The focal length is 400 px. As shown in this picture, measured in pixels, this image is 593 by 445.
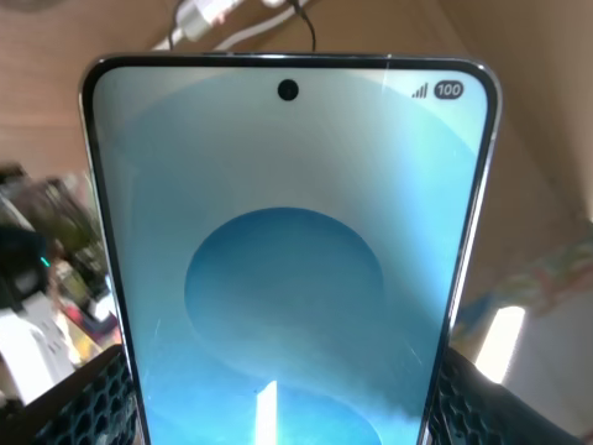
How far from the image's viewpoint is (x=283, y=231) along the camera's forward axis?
0.076 metres

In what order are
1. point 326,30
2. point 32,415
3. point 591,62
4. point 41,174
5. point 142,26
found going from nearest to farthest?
point 32,415 < point 142,26 < point 591,62 < point 41,174 < point 326,30

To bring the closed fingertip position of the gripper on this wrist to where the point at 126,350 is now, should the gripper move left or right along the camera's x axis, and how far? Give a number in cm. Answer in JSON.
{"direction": "left", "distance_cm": 3.4}

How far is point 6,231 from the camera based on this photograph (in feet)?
1.587

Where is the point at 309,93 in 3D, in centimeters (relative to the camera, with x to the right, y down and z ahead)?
(0.2, -2.1, 6.7)

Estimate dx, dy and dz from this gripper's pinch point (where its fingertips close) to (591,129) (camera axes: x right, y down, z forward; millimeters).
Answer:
(486, -187, 569)

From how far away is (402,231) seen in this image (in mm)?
76

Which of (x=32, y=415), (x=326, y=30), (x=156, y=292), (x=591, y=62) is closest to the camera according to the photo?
(x=32, y=415)

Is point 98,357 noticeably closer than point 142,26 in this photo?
Yes

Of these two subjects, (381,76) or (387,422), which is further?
(387,422)

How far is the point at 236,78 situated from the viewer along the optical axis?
66 millimetres

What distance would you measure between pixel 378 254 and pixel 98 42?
456 millimetres

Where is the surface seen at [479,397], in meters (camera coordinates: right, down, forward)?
(0.033, 0.031, 0.072)

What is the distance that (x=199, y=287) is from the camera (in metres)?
0.080

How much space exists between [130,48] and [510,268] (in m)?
0.910

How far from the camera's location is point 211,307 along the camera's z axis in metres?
0.082

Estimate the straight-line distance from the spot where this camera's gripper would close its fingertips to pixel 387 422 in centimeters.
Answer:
2.9

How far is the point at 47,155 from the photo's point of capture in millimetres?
597

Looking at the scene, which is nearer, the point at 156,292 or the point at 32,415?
the point at 32,415

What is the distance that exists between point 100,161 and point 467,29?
89.2cm

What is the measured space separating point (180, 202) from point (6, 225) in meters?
0.546

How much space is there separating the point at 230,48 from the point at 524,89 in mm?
555

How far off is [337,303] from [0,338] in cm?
51.6

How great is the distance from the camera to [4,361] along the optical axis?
1.572 feet

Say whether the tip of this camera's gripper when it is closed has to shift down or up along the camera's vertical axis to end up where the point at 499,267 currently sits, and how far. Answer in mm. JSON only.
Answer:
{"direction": "down", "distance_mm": 72}

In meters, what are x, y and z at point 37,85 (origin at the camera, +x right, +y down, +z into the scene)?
(-0.274, -0.145, 0.412)

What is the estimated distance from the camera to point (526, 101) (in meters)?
0.782
